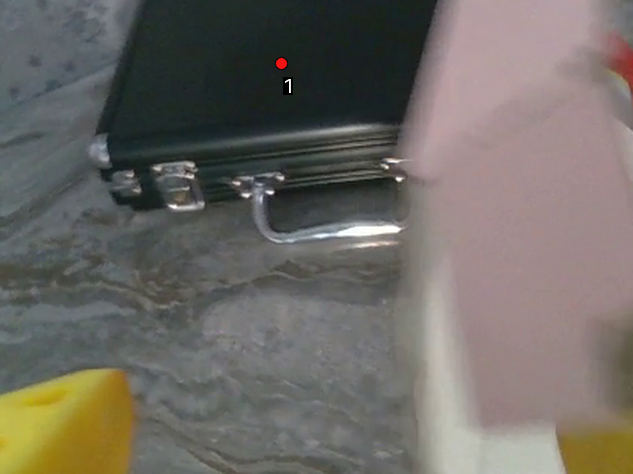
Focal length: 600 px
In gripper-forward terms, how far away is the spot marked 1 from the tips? approx. 12.8 inches
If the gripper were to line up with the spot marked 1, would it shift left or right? left
